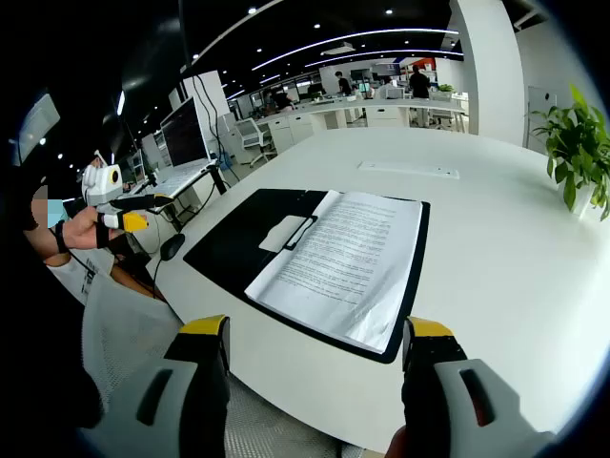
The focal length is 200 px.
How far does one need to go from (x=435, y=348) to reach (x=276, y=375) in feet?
0.638

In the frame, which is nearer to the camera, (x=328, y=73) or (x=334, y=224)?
(x=334, y=224)

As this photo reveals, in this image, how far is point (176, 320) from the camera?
11.26 inches

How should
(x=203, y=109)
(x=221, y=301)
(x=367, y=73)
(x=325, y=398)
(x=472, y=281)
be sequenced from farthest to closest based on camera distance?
1. (x=367, y=73)
2. (x=203, y=109)
3. (x=221, y=301)
4. (x=472, y=281)
5. (x=325, y=398)

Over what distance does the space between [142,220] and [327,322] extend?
0.294 meters

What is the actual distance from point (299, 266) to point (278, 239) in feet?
0.334

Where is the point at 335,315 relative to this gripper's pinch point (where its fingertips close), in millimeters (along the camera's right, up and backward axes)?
(23, -36, -100)

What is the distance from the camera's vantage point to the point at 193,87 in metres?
2.887

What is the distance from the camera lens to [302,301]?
9.96 inches

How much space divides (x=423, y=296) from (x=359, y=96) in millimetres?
3554

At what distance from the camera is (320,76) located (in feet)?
14.181

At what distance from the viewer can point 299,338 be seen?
22.1cm

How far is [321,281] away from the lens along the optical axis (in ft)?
0.888

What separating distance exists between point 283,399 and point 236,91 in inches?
238.53

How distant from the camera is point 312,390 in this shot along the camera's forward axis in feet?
0.547

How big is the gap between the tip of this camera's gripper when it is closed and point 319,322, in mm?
106

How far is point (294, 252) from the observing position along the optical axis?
1.085 feet

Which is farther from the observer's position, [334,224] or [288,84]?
[288,84]

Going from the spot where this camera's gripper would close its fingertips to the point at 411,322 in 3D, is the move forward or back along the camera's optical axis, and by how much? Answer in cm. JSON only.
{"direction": "back", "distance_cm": 4.2}

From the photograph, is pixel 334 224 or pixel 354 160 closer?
pixel 334 224

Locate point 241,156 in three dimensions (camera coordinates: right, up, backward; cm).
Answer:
(-132.6, 143.8, -338.3)

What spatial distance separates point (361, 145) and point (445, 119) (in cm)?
378.3

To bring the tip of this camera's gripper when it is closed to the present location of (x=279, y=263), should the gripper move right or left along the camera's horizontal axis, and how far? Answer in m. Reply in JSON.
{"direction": "left", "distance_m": 0.058}

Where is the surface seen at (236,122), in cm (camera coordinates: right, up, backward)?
(-131.3, 190.9, -291.6)

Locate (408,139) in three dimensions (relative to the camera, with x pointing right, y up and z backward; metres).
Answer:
(0.396, 0.389, -0.706)

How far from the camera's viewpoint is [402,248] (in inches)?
11.20

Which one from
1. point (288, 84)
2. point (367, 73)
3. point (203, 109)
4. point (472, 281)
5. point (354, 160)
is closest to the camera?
point (472, 281)
